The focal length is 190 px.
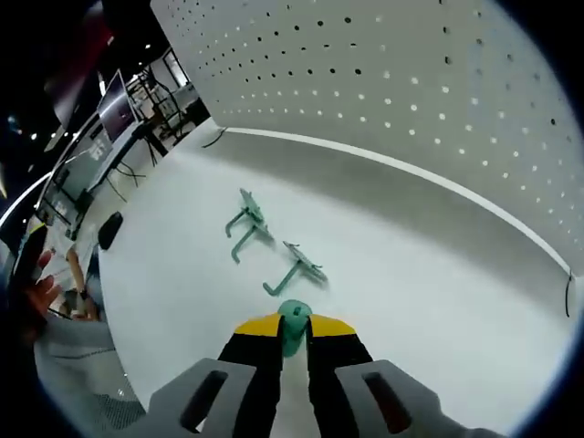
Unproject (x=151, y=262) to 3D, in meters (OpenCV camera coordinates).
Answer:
(-0.199, 0.051, 0.210)

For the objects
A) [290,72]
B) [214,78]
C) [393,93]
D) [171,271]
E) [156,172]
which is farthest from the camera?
[156,172]

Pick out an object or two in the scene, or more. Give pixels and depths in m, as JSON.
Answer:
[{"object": "green hook", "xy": [295, 321], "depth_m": 0.114}]

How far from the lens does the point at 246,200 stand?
182 mm

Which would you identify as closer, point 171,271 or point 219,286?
point 219,286

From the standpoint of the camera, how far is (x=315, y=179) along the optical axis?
202 millimetres

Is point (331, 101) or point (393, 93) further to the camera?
point (331, 101)

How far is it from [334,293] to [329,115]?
0.585 feet

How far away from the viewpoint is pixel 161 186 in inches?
12.35

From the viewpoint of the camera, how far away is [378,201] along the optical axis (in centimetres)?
16.7

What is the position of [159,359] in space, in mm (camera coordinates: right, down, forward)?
(-148, 146, 132)

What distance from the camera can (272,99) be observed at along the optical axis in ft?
0.684

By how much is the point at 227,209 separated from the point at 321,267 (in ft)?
0.427

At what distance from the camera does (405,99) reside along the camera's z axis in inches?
4.56

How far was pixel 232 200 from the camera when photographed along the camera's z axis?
0.727ft

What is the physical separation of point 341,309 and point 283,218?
0.327ft

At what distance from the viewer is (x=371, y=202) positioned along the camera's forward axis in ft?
0.551

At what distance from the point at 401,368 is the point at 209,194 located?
28.0cm
